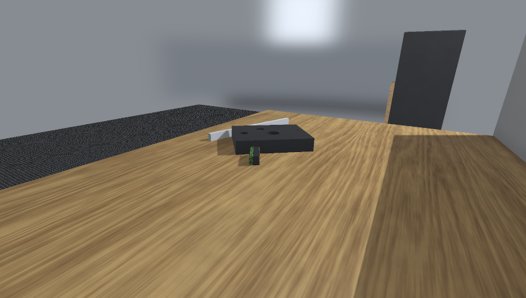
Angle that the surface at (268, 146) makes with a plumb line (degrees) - 0°
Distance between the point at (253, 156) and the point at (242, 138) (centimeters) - 8 cm
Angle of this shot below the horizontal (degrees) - 19°
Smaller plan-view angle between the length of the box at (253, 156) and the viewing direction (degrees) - 0°
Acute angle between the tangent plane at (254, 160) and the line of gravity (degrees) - 0°
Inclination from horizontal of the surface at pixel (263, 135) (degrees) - 0°
